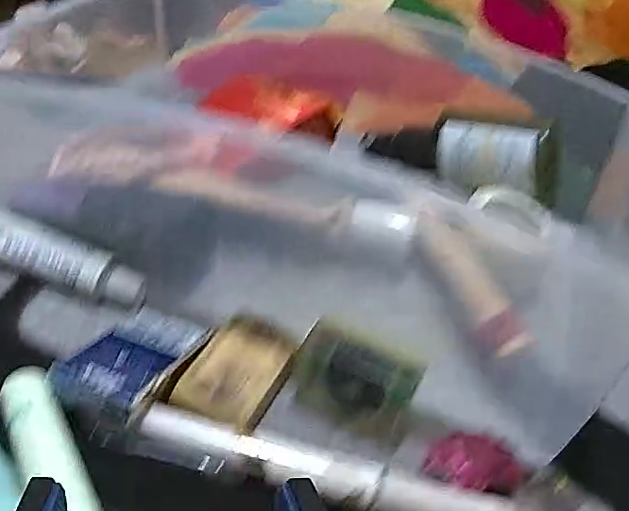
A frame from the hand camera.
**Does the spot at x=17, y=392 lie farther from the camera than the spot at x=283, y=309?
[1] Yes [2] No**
[2]

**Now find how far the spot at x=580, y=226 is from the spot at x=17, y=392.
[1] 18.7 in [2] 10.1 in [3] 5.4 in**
[2]

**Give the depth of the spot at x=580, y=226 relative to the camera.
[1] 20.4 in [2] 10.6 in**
[2]

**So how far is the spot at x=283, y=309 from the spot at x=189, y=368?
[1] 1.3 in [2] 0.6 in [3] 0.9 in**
[1]

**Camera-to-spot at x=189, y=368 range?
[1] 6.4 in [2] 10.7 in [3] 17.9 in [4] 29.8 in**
[1]

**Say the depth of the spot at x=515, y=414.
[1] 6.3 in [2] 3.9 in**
[1]

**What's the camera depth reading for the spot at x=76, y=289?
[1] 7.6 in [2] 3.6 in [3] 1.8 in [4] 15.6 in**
[1]

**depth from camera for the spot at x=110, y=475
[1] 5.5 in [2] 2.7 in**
[1]

